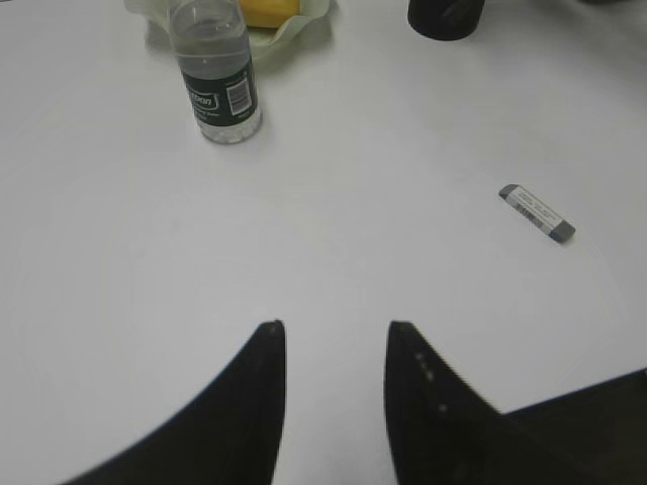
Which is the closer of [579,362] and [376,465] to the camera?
[376,465]

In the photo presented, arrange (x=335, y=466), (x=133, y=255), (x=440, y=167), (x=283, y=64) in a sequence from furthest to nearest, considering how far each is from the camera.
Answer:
(x=283, y=64) > (x=440, y=167) > (x=133, y=255) > (x=335, y=466)

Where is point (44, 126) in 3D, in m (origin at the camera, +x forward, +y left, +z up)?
(0.470, 0.261, 0.092)

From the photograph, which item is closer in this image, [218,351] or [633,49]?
[218,351]

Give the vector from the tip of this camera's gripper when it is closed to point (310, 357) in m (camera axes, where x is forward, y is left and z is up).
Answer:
(0.233, 0.012, -0.059)

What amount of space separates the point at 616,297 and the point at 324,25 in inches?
15.40

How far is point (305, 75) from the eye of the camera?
0.508 m

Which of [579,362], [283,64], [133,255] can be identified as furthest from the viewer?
[283,64]

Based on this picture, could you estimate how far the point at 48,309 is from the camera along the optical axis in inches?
14.67

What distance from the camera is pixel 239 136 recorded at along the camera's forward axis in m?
0.452

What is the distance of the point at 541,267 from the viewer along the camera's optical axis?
39.0 cm

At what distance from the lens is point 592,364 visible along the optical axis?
350 millimetres

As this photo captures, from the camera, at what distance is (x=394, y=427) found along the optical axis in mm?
107

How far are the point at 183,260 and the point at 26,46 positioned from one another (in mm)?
328

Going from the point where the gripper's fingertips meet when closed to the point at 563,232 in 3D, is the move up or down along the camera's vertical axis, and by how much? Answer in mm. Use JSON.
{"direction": "up", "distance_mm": 29}

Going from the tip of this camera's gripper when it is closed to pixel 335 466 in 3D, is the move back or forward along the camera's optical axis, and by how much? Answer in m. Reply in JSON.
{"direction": "forward", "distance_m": 0.196}

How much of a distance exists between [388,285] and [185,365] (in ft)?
0.521

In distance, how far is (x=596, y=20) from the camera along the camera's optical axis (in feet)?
1.810

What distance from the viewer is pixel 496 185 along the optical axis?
433 millimetres

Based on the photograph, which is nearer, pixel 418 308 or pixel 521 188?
pixel 418 308

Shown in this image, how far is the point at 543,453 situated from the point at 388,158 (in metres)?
0.393

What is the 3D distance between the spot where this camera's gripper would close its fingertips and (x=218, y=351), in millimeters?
254

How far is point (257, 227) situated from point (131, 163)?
135 millimetres

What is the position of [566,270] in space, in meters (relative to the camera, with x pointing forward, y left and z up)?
(0.389, -0.189, -0.036)

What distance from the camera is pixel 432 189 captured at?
16.96 inches

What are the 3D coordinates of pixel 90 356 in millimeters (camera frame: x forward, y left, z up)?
(354, 165, -93)

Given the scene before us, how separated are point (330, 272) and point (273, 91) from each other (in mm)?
208
